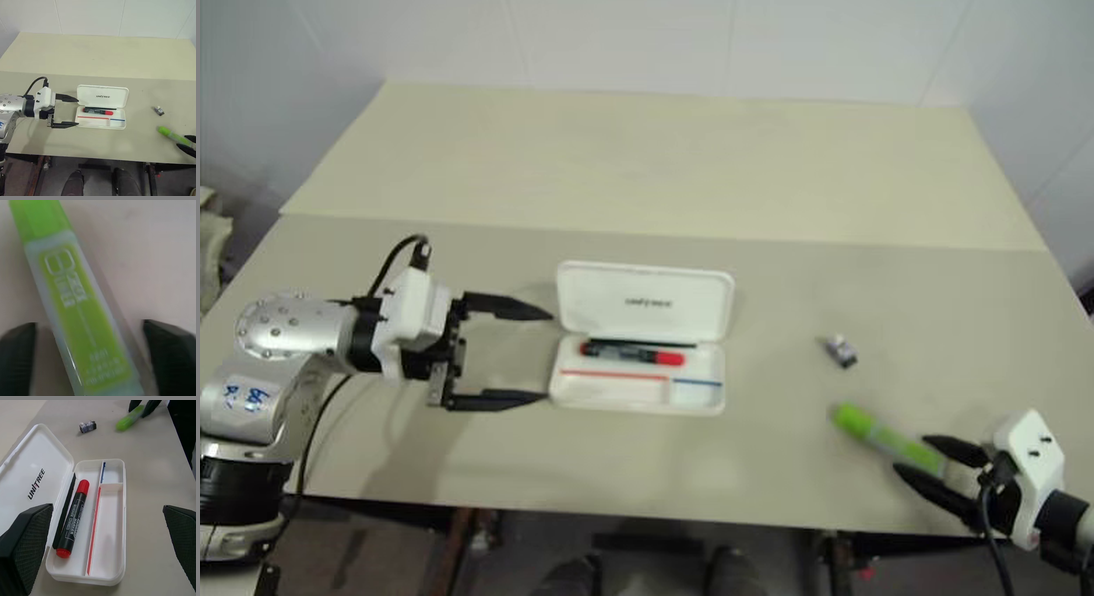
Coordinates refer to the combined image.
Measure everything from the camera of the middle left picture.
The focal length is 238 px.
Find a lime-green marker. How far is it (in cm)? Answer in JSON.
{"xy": [74, 300], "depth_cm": 9.4}
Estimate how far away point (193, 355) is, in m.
0.069
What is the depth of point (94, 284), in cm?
9.7
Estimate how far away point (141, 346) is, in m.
0.104
